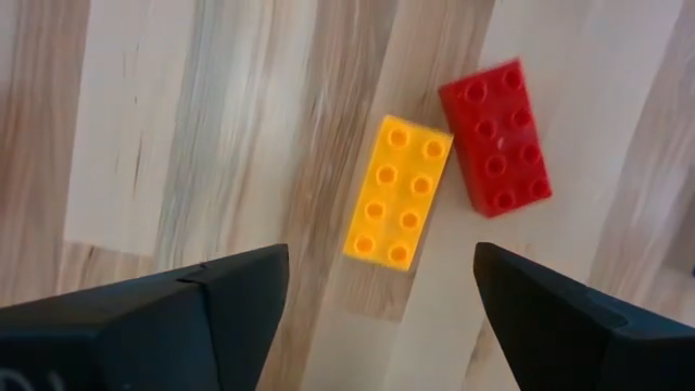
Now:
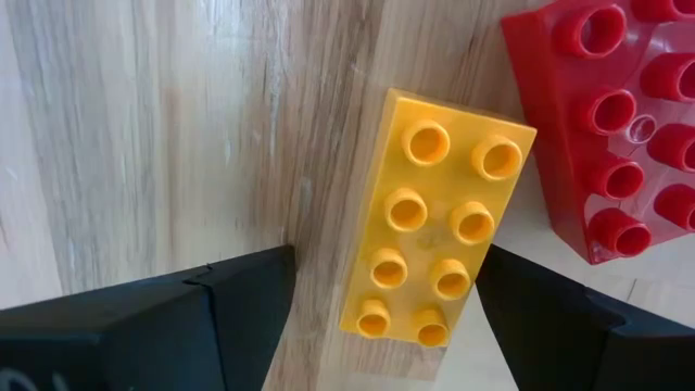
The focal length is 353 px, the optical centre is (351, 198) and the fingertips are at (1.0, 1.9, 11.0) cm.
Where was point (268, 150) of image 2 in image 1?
[310, 143]
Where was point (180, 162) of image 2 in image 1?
[258, 147]
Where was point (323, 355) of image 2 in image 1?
[325, 294]
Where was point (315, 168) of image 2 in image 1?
[335, 157]
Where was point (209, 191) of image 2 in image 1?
[272, 164]
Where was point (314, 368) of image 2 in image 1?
[318, 304]
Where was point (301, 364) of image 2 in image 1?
[309, 302]
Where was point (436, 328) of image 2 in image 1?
[401, 249]
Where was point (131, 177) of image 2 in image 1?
[227, 156]
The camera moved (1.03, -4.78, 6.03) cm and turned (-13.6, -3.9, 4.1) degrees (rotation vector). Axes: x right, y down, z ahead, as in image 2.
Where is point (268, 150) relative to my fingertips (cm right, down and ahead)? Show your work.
In image 1: (310, 143)
Lens distortion: small
With the camera's turn undone = (310, 143) rotated by (13.6, 3.9, -4.1) degrees = (325, 55)
Disparity in y = 55 − 150 = -95 px
Pixels from centre = 55 − 198 = -143 px
Depth = (focal length × move down − pixels from centre × move ahead) / disparity = (353 × (-4.78) − (-143) × 6.03) / (-95) = (-1687.34 − (-862.29)) / (-95) = -825.05 / (-95) = 8.7 cm
Right of the camera = (x − centre x) × depth / focal length = (268 − 351) × 8.7 / 353 = -2.0 cm
Down from the camera = (y − centre y) × depth / focal length = (150 − 198) × 8.7 / 353 = -1.2 cm
Offset = (right, down, depth) − fingertips = (-2.0, -1.2, 8.7) − (1.0, 1.9, 11.0) = (-3.0, -3.1, -2.3) cm
Would closing now pinch that exact spot? no
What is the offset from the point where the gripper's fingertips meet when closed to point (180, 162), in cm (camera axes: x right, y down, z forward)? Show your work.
In image 1: (258, 147)
Lens distortion: small
With the camera's turn undone = (258, 147) rotated by (13.6, 3.9, -4.1) degrees = (272, 65)
Disparity in y = 65 − 162 = -97 px
Pixels from centre = 65 − 198 = -133 px
Depth = (focal length × move down − pixels from centre × move ahead) / disparity = (353 × (-4.78) − (-133) × 6.03) / (-97) = (-1687.34 − (-801.99)) / (-97) = -885.35 / (-97) = 9.1 cm
Right of the camera = (x − centre x) × depth / focal length = (180 − 351) × 9.1 / 353 = -4.4 cm
Down from the camera = (y − centre y) × depth / focal length = (162 − 198) × 9.1 / 353 = -0.9 cm
Offset = (right, down, depth) − fingertips = (-4.4, -0.9, 9.1) − (1.0, 1.9, 11.0) = (-5.4, -2.8, -1.9) cm
Would closing now pinch that exact spot? no
